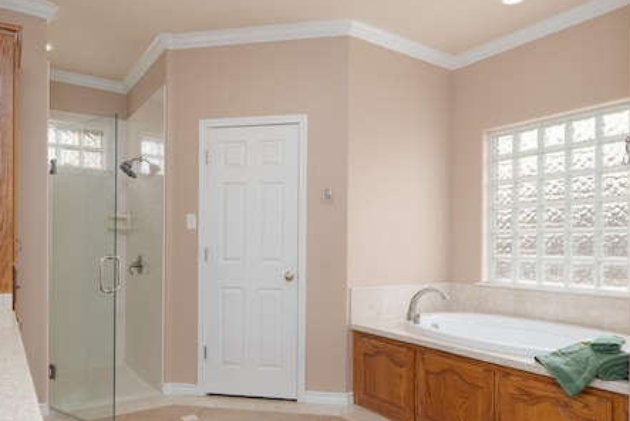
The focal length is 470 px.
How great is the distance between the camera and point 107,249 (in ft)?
9.41

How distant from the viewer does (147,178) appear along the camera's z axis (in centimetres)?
378

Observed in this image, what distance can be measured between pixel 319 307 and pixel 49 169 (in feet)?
6.50

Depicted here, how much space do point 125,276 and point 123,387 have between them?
95 centimetres

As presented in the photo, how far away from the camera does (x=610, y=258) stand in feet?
9.74

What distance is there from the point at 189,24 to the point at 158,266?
5.72ft

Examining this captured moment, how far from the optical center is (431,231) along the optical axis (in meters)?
3.77

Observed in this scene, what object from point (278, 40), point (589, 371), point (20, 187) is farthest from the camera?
point (278, 40)

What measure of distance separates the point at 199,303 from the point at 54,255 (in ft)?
3.33

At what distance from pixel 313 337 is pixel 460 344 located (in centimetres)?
109

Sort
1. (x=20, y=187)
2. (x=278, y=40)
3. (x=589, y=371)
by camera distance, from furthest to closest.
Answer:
(x=278, y=40) → (x=20, y=187) → (x=589, y=371)

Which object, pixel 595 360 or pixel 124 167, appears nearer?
pixel 595 360

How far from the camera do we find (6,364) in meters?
1.29

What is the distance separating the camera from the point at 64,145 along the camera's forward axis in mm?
3386

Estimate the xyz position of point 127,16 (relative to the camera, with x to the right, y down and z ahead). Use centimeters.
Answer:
(-126, -129, 324)

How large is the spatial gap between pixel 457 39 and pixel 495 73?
39 cm

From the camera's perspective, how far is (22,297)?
2.86 meters

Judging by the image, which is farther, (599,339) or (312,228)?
(312,228)

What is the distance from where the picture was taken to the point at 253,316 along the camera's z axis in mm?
3365

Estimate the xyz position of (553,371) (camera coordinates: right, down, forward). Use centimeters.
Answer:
(105, 71, 206)

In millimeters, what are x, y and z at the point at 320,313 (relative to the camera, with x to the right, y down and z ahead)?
(38, 730, 3294)

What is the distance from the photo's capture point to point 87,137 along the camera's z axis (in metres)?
3.10

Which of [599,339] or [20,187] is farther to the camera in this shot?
[20,187]
